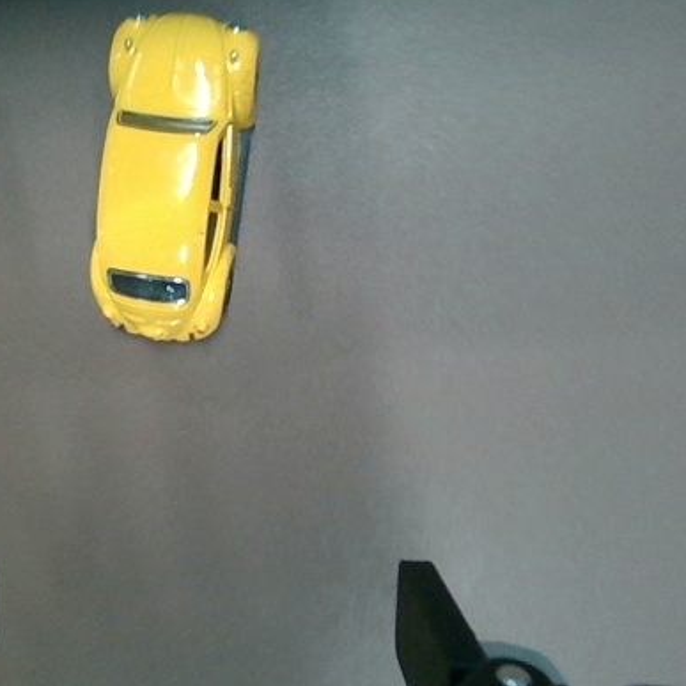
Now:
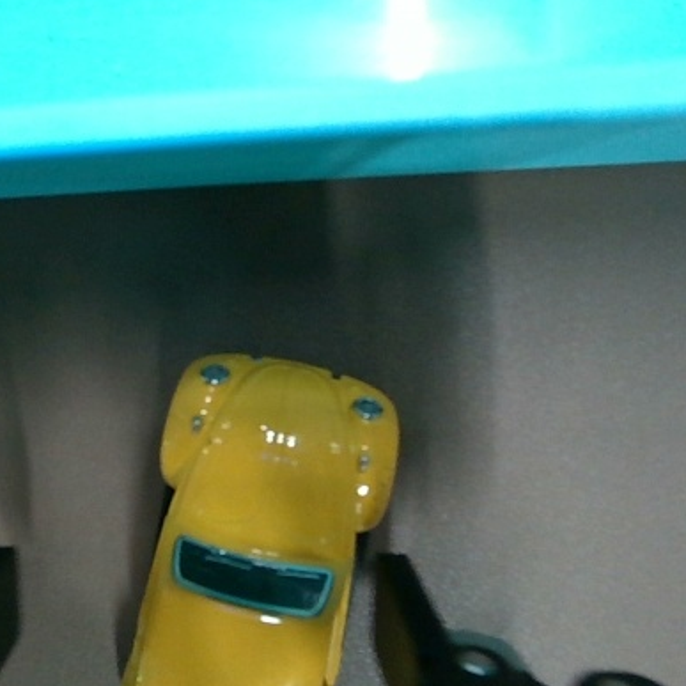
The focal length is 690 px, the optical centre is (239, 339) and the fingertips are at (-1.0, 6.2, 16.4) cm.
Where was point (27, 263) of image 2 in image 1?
out of view
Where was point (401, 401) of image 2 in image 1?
[275, 32]
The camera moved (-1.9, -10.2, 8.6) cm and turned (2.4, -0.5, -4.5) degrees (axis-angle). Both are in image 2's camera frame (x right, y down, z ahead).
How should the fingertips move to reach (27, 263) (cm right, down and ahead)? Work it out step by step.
In image 1: out of view, so can't triangulate
Depth by eye ≈ 15.7 cm
Right of the camera = (x - centre x) * depth / focal length = (27 - 239) * 15.7 / 690 = -4.8 cm
Down from the camera = (y - centre y) * depth / focal length = (263 - 339) * 15.7 / 690 = -1.7 cm
Offset = (right, down, depth) - fingertips = (-4.8, -1.7, 15.7) - (-1.0, 6.2, 16.4) = (-3.8, -7.9, -0.7) cm
Between the fingers? no
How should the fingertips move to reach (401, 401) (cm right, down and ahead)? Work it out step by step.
In image 1: (275, 32)
Lens distortion: small
Without the rotation = (275, 32) rotated by (-2.4, 0.5, 4.5) degrees = (303, 70)
Shift in y = 70 - 401 = -331 px
Pixels from centre = 70 - 339 = -269 px
Depth = (focal length * move down - pixels from centre * move ahead) / shift = (690 * (-10.2) - (-269) * 8.6) / (-331) = (-7038 - (-2313.4)) / (-331) = -4724.6 / (-331) = 14.3 cm
Right of the camera = (x - centre x) * depth / focal length = (401 - 239) * 14.3 / 690 = 3.4 cm
Down from the camera = (y - centre y) * depth / focal length = (401 - 339) * 14.3 / 690 = 1.3 cm
Offset = (right, down, depth) - fingertips = (3.4, 1.3, 14.3) - (-1.0, 6.2, 16.4) = (4.4, -4.9, -2.1) cm
Between the fingers? no
